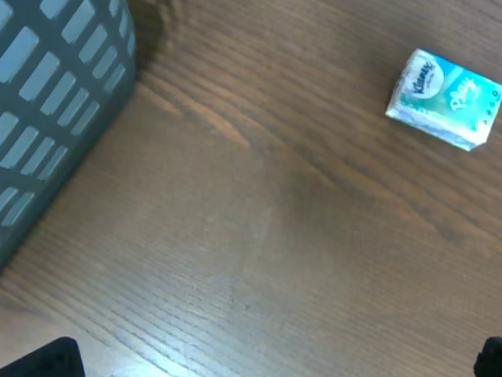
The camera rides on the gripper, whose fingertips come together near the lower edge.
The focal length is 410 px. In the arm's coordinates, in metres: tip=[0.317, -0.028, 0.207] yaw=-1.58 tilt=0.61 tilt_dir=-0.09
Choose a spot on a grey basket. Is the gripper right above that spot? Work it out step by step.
Grey basket: pixel (0, 64)
Where the gripper would land: (257, 306)
Offset right in the image ≈ -0.116 m
Offset up in the image ≈ 0.110 m
Image right, in the arm's axes = (cos(yaw), sin(yaw)) = (cos(-1.58), sin(-1.58)) = (-0.009, -1.000)
Image up, in the arm's axes = (-sin(yaw), cos(yaw)) = (1.000, -0.009)
Move = offset right × image right + offset up × image up = -0.116 × (-0.009, -1.000) + 0.110 × (1.000, -0.009) = (0.111, 0.115) m
New position = tip + move = (0.317, -0.028) + (0.111, 0.115) = (0.428, 0.087) m
Distance to move = √(0.111² + 0.115²) = 0.160 m
Lined up (within 0.02 m)? 0.160 ≥ 0.02, so no
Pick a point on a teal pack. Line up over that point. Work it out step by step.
Teal pack: pixel (445, 100)
Where the gripper would land: (257, 306)
Offset right in the image ≈ 0.137 m
Offset up in the image ≈ 0.152 m
Image right, in the arm's axes = (cos(yaw), sin(yaw)) = (cos(-1.58), sin(-1.58)) = (-0.009, -1.000)
Image up, in the arm's axes = (-sin(yaw), cos(yaw)) = (1.000, -0.009)
Move = offset right × image right + offset up × image up = 0.137 × (-0.009, -1.000) + 0.152 × (1.000, -0.009) = (0.151, -0.138) m
New position = tip + move = (0.317, -0.028) + (0.151, -0.138) = (0.468, -0.166) m
Distance to move = √(0.151² + (-0.138)²) = 0.205 m
Lined up before moving (within 0.02 m)? 0.205 ≥ 0.02, so no
